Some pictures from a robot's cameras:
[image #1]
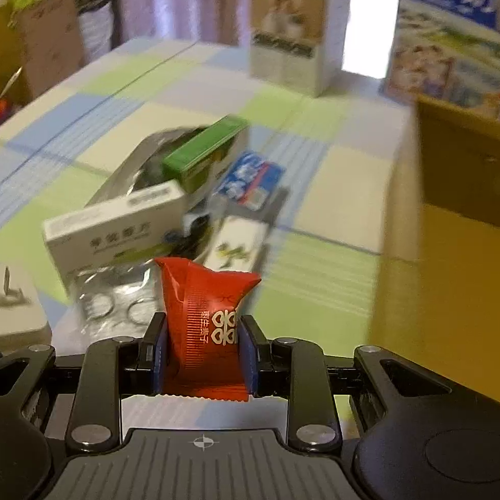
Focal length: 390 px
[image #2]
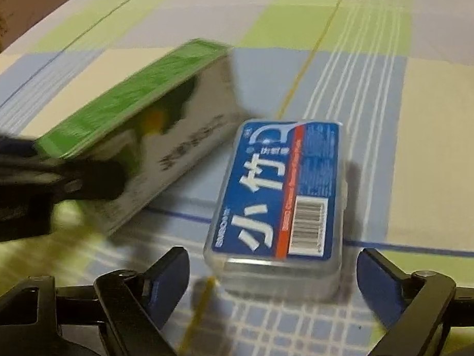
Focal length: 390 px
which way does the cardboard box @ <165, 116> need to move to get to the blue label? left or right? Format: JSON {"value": "right"}
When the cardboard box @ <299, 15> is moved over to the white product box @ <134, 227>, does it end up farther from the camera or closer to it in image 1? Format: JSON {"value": "closer"}
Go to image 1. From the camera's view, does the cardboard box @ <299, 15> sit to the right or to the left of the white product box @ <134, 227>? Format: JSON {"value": "right"}
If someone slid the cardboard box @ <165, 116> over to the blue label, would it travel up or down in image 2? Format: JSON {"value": "down"}
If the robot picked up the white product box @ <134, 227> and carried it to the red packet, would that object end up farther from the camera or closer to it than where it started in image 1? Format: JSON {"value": "closer"}
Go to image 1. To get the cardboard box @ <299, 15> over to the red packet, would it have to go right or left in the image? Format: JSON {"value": "left"}
